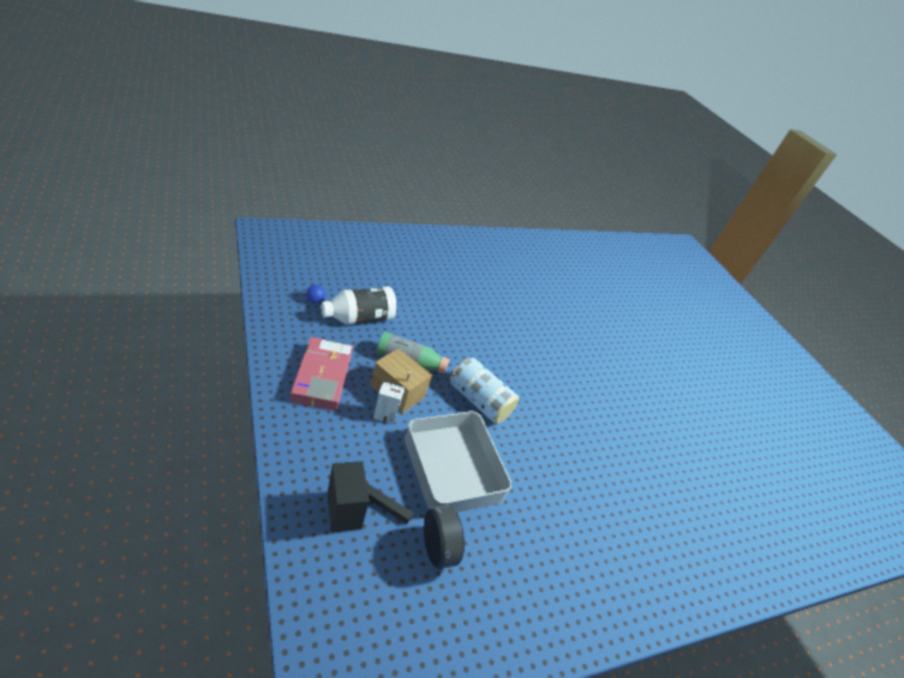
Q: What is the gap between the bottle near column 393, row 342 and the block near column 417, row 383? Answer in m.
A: 0.014
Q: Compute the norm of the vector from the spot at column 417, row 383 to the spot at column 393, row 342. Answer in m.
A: 0.124
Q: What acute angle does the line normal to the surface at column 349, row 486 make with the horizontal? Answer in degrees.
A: 90
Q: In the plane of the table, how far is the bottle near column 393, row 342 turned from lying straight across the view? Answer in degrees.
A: 14
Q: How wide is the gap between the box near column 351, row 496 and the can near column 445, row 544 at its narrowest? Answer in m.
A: 0.088
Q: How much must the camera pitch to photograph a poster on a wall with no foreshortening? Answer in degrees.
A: 41
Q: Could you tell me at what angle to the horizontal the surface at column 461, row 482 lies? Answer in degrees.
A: 0
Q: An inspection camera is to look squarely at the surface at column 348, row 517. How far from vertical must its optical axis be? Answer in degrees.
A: 90
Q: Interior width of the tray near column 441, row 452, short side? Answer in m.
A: 0.133
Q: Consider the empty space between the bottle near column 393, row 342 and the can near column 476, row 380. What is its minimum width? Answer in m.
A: 0.020
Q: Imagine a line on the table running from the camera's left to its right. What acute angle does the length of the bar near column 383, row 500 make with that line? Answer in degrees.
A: 29
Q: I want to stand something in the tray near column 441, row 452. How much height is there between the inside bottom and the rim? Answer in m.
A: 0.038
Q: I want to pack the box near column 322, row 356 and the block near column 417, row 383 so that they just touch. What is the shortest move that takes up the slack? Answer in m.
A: 0.049
